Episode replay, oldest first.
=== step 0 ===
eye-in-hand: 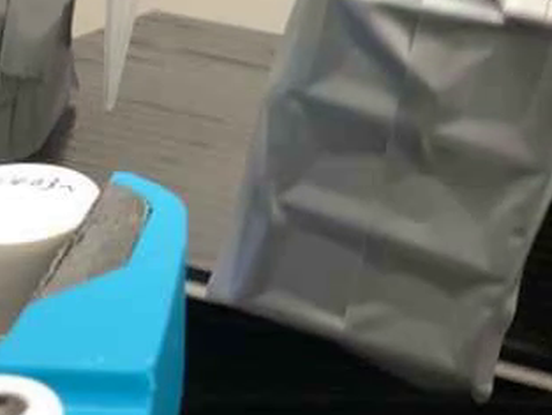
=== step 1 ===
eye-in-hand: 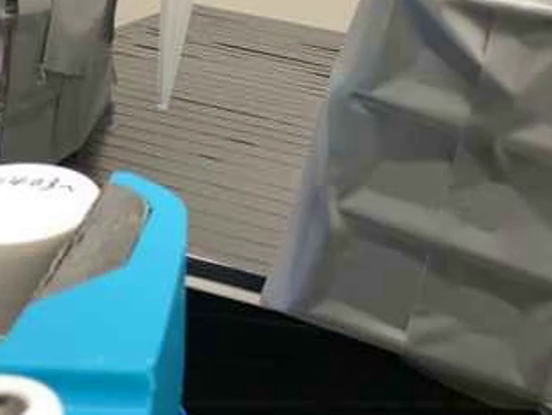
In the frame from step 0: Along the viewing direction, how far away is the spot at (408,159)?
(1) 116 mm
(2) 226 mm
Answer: 2
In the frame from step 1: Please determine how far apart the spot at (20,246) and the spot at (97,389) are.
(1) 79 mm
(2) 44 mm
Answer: 2
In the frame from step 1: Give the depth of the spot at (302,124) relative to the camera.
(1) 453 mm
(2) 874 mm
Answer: 1
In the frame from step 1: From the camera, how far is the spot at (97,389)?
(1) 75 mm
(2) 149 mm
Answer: 1
